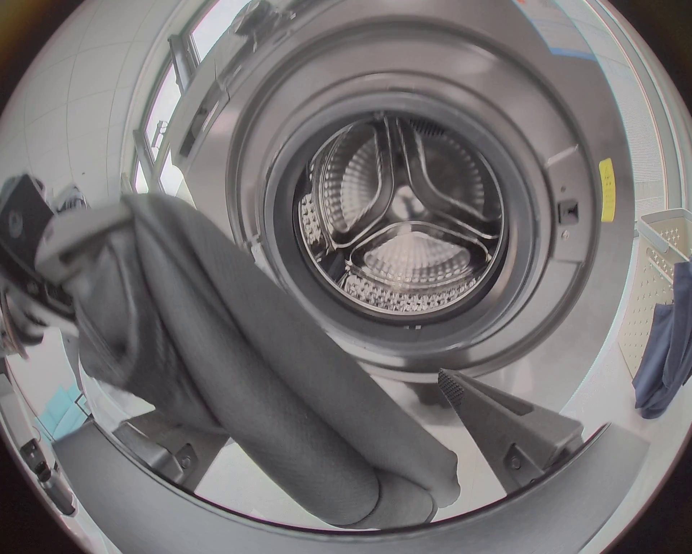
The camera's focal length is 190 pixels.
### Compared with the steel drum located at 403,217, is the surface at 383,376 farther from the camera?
No.

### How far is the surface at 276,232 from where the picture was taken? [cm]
Looking through the camera, the surface at 276,232 is about 24.6 cm away.

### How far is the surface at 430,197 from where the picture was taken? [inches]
In this image, the depth of the surface at 430,197 is roughly 15.0 in.

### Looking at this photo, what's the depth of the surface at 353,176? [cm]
The surface at 353,176 has a depth from the camera of 44.6 cm.

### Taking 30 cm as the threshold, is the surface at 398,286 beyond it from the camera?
Yes.

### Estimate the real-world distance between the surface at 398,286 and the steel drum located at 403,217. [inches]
The estimated distance from the steel drum located at 403,217 to the surface at 398,286 is 7.4 in.

